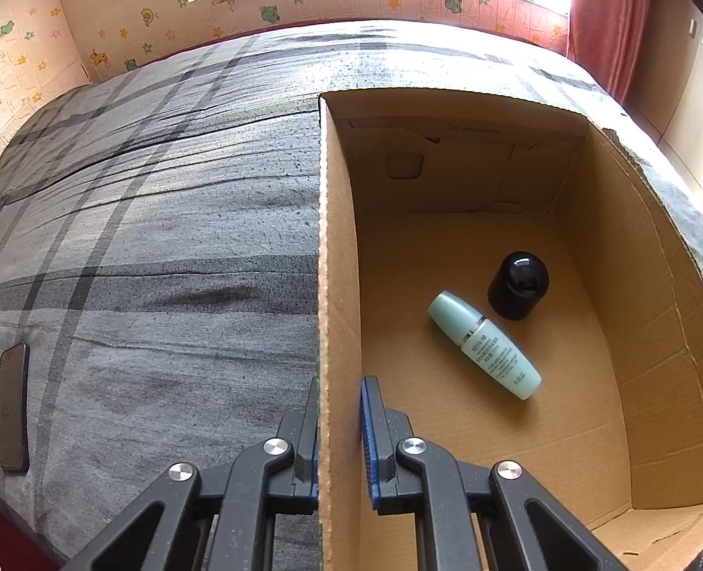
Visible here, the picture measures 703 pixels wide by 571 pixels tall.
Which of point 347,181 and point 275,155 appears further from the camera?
point 275,155

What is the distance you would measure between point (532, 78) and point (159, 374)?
803mm

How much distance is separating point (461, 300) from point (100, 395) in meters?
0.285

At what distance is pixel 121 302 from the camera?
8.98 inches

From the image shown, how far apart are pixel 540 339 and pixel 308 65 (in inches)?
23.00

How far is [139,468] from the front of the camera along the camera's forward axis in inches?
5.91

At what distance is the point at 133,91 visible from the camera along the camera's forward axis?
21.56 inches

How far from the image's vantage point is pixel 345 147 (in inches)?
8.10

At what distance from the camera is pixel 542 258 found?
0.756 feet

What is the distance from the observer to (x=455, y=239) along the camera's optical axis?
0.243m

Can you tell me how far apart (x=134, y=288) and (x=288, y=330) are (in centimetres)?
16.4

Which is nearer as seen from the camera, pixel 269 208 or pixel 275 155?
pixel 269 208

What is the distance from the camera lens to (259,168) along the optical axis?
0.312 m

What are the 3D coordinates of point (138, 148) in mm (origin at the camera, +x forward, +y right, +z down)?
(381, -341, -231)

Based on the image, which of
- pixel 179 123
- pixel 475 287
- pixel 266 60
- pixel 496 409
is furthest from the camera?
pixel 266 60

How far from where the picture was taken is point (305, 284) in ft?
0.749

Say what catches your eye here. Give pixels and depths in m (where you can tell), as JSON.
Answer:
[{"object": "pale green bottle", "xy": [485, 344], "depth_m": 0.172}, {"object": "black round jar", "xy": [518, 286], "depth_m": 0.182}, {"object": "dark phone", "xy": [13, 407]}]

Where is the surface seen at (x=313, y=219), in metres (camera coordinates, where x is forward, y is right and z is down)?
(0.263, -0.033, -0.057)
